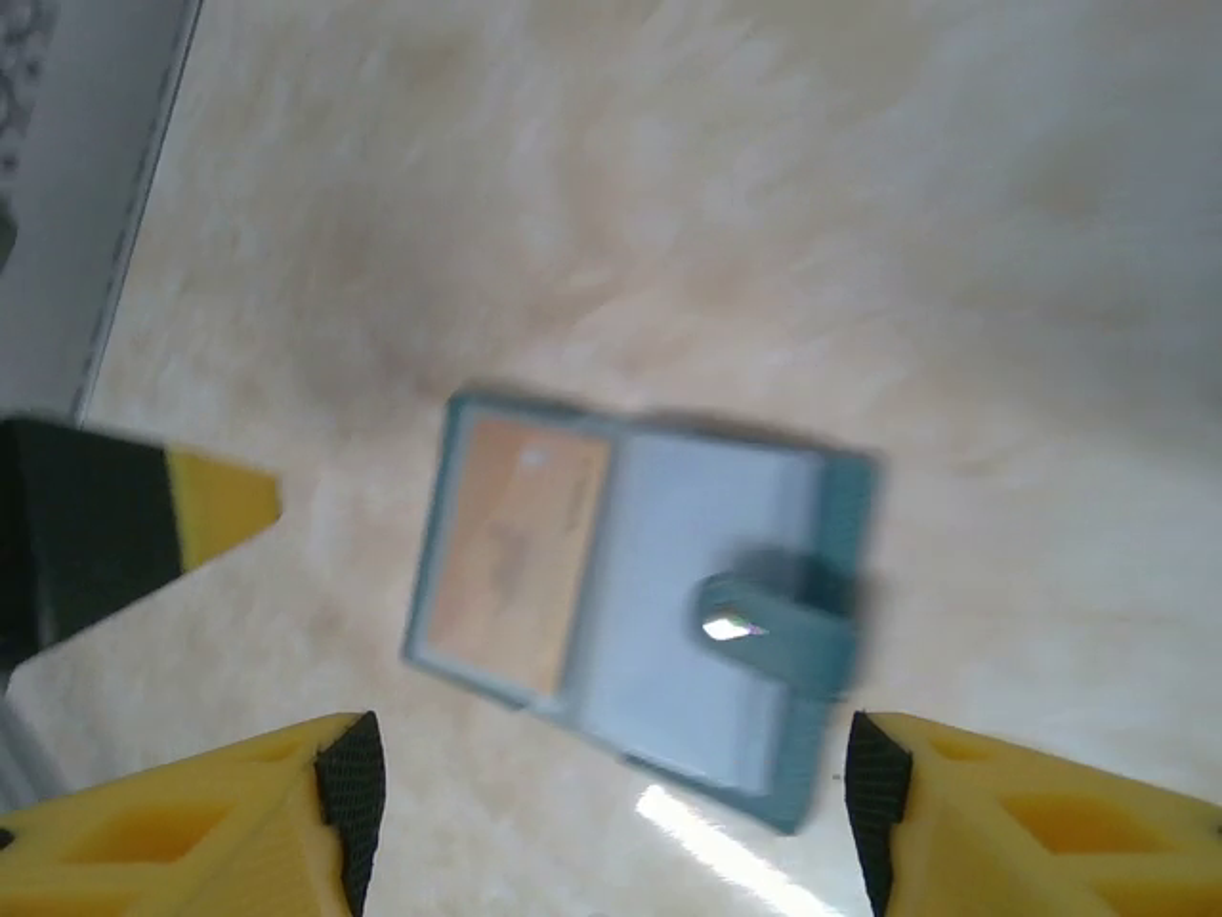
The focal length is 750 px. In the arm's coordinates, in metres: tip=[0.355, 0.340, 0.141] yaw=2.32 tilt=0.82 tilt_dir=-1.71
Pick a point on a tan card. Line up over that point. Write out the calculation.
Tan card: pixel (524, 505)
Where the gripper would land: (881, 659)
Gap right in the image ≈ -0.113 m
Gap up in the image ≈ 0.048 m
Image right, in the arm's axes = (cos(yaw), sin(yaw)) = (cos(2.32), sin(2.32)) = (-0.681, 0.732)
Image up, in the arm's axes = (-sin(yaw), cos(yaw)) = (-0.732, -0.681)
Move = gap right · image right + gap up · image up = -0.113 · (-0.681, 0.732) + 0.048 · (-0.732, -0.681) = (0.042, -0.115) m
Target = tip + move = (0.355, 0.340) + (0.042, -0.115) = (0.397, 0.225) m
Distance to move = √(0.042² + (-0.115)²) = 0.122 m
Already lined up (within 0.02 m)? 0.122 ≥ 0.02, so no
